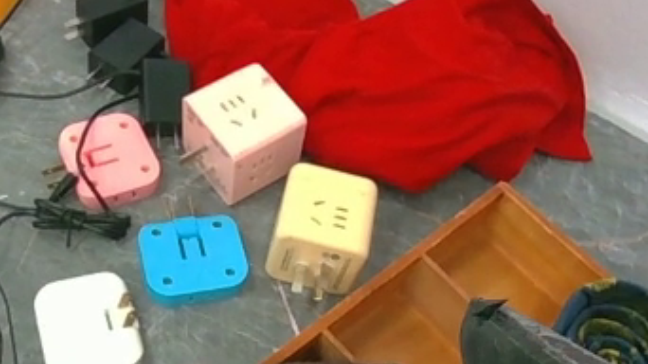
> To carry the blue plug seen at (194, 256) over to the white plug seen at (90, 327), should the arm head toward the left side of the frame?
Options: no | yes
yes
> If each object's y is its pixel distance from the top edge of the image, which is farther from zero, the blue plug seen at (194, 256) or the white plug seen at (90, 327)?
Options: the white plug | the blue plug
the white plug
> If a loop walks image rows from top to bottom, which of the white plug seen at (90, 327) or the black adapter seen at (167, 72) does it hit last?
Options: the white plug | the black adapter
the white plug
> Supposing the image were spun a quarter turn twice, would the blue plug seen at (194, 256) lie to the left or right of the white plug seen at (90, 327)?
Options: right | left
left
